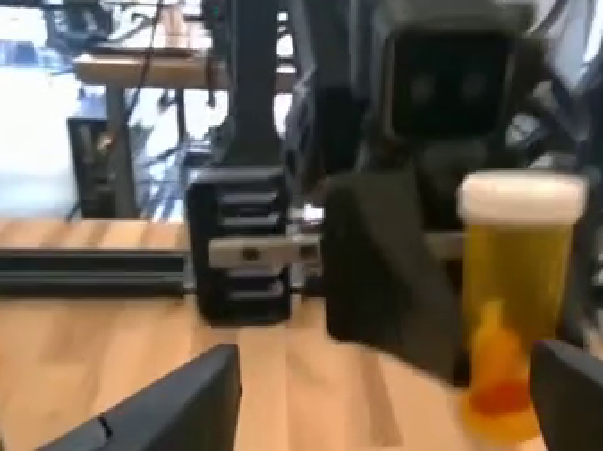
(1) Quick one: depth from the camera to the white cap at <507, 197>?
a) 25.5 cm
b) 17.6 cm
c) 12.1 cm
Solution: c)
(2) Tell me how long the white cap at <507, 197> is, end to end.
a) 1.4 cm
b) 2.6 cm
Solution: b)
